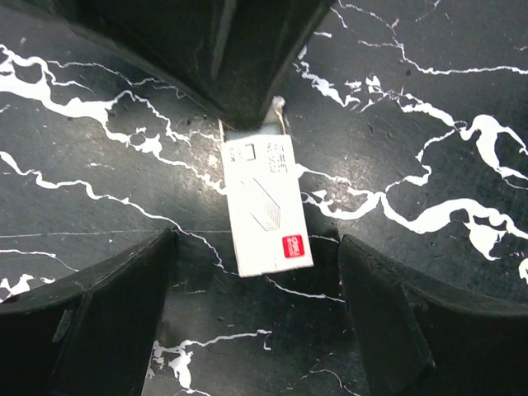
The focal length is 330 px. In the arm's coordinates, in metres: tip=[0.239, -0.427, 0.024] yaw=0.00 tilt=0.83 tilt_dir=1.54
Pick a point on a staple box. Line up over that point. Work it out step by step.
Staple box: pixel (266, 206)
Where the gripper would land: (254, 241)
Error right in the image ≈ 0.004 m
Error up in the image ≈ 0.017 m
Image right, in the arm's axes = (cos(yaw), sin(yaw)) = (cos(0.00), sin(0.00)) = (1.000, 0.000)
Image up, in the arm's axes = (-sin(yaw), cos(yaw)) = (0.000, 1.000)
Move = error right × image right + error up × image up = 0.004 × (1.000, 0.000) + 0.017 × (0.000, 1.000) = (0.004, 0.017) m
New position = tip + move = (0.239, -0.427) + (0.004, 0.017) = (0.243, -0.410) m
Length of the move = √(0.004² + 0.017²) = 0.017 m
Lined up already (within 0.02 m)? 0.017 < 0.02, so yes
